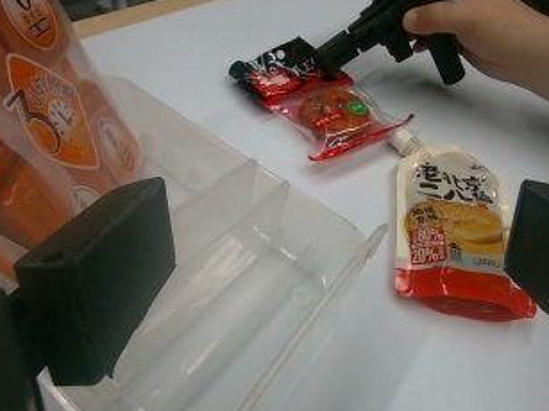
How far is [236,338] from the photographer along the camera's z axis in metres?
0.217

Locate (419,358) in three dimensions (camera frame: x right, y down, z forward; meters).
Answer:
(0.084, 0.089, 0.215)

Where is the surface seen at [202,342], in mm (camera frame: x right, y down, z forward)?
(-38, 74, 215)

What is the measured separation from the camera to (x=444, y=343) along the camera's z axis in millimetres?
221

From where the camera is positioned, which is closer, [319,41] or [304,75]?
[304,75]

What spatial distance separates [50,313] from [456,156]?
32.6 cm

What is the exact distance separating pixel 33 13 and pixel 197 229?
0.130m

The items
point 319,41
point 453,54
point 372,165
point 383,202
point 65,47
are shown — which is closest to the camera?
point 65,47

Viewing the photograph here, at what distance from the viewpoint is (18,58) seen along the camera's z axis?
0.183 metres

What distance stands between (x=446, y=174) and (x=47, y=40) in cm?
27.9

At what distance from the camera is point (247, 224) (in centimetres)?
20.4

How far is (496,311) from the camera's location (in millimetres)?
222

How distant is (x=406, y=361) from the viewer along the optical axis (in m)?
0.213

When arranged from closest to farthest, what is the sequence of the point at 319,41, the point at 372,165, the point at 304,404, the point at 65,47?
1. the point at 304,404
2. the point at 65,47
3. the point at 372,165
4. the point at 319,41

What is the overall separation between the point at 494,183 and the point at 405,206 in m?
0.087

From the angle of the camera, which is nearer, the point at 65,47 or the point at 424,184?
the point at 65,47

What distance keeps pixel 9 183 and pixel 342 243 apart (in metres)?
0.154

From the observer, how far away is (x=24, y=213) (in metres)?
0.163

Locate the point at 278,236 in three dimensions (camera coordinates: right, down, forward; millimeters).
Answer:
(3, 20, 250)

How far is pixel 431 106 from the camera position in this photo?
38.9 cm

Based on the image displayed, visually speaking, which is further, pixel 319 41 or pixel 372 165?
pixel 319 41

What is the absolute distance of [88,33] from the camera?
0.437m

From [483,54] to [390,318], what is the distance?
0.268 metres
